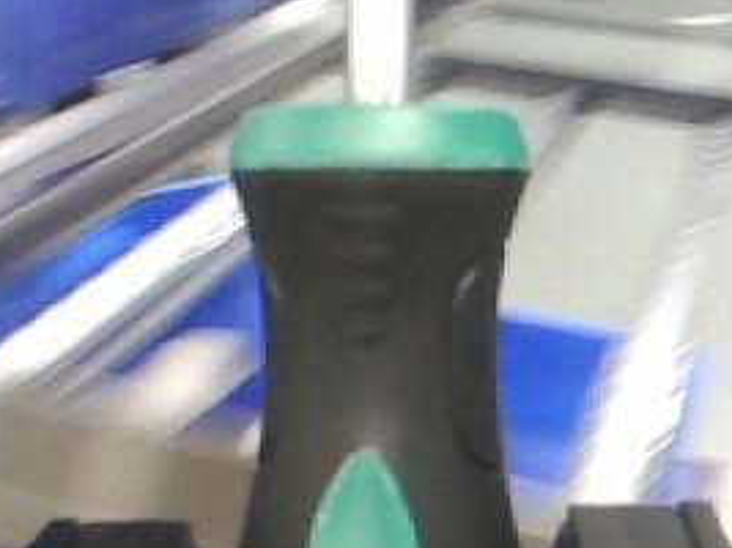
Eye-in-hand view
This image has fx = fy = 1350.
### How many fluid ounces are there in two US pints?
32 US fluid ounces

### Compute the depth of the screwdriver seen at (368, 486) in camera coordinates. Answer in inches.
4.3in

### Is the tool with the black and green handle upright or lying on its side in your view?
Upright in the view

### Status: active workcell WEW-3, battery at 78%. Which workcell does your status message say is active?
The active workcell is WEW-3.

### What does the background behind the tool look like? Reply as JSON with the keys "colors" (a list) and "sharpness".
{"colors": ["blue", "silver", "grey"], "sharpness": "blurry"}

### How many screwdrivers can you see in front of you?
There is one screwdriver.

